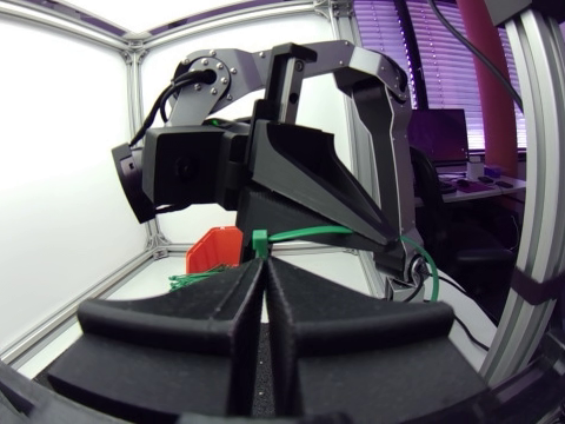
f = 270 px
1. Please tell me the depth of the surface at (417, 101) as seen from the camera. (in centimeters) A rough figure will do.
Roughly 216 centimeters
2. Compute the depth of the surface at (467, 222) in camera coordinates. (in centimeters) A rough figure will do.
Roughly 141 centimeters
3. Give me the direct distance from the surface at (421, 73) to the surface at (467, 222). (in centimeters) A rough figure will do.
Roughly 153 centimeters
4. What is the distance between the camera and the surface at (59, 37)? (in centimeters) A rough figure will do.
Roughly 41 centimeters
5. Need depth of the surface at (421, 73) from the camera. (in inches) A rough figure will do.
Roughly 81 inches
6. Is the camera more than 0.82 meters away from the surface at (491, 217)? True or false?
True
